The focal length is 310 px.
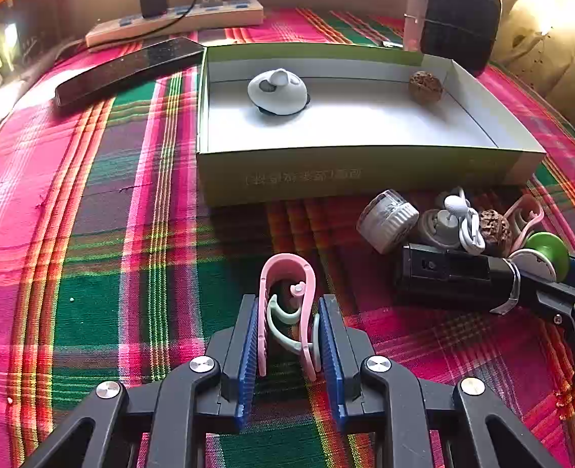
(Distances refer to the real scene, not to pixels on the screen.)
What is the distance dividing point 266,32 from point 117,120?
23.7 cm

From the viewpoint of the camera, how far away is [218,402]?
0.069 meters

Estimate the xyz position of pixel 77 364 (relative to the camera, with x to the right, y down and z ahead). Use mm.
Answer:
(-91, 57, 105)

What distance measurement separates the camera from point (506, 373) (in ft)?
0.367

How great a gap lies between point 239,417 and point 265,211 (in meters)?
0.109

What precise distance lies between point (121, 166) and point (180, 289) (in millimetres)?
99

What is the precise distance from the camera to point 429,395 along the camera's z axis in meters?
0.068

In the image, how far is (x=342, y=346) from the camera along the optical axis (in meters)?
0.086

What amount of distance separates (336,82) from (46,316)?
26.8cm

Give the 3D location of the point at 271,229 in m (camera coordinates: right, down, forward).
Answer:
(-0.008, -0.002, 0.154)

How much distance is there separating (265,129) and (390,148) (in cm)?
9.1

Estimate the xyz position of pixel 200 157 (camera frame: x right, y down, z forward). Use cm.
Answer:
(-3.8, -3.3, 12.9)

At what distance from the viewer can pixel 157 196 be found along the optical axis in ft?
0.532

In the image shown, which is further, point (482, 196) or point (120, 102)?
point (120, 102)

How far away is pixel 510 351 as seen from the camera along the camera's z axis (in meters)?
0.119

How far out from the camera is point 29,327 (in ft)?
0.358

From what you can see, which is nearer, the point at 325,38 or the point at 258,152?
the point at 258,152

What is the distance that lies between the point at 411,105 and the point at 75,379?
0.297 metres

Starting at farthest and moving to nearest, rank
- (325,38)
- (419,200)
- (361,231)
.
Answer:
(325,38)
(419,200)
(361,231)

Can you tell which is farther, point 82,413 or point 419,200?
point 419,200

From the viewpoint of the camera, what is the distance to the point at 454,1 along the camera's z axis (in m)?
0.231

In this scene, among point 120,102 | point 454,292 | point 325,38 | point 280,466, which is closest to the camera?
point 280,466

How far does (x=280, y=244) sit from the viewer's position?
0.488 ft
